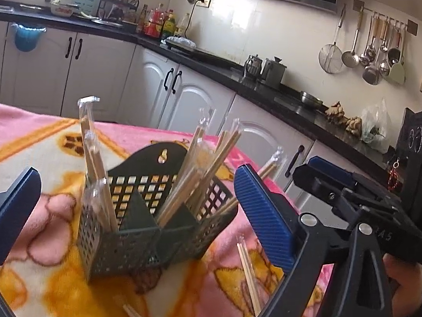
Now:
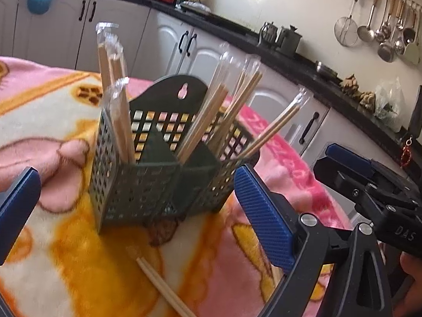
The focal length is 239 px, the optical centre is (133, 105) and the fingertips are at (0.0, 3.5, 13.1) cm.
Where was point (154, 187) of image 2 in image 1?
[136, 246]
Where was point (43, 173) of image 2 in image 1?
[33, 228]
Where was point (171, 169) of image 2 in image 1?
[152, 232]
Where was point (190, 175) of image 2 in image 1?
[170, 234]
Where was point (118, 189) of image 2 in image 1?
[104, 250]
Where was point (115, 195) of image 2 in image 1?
[101, 254]
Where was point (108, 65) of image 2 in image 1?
[88, 157]
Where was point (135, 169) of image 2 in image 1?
[117, 235]
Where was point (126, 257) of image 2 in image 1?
[113, 305]
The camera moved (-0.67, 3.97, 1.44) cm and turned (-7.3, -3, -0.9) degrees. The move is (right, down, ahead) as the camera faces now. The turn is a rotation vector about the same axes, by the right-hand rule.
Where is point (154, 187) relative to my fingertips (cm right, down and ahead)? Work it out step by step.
Match in image 1: (136, 246)
Lens distortion: too large to triangulate
Estimated depth: about 21.8 cm
Right of the camera: about 2.0 cm
Down from the camera: about 7.8 cm
From the fingertips = (right, down, depth) - fingertips = (2.0, 7.8, 21.8) - (0.0, 3.5, 13.1) = (2.0, 4.3, 8.7) cm
Would the fingertips close on that exact spot? no
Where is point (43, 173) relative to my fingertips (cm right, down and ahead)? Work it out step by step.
Match in image 1: (33, 228)
Lens distortion: too large to triangulate
Estimated depth: about 26.9 cm
Right of the camera: about -11.1 cm
Down from the camera: about 8.3 cm
From the fingertips = (right, down, depth) - fingertips = (-11.1, 8.3, 26.9) - (0.0, 3.5, 13.1) = (-11.1, 4.8, 13.8) cm
Would the fingertips close on that exact spot? no
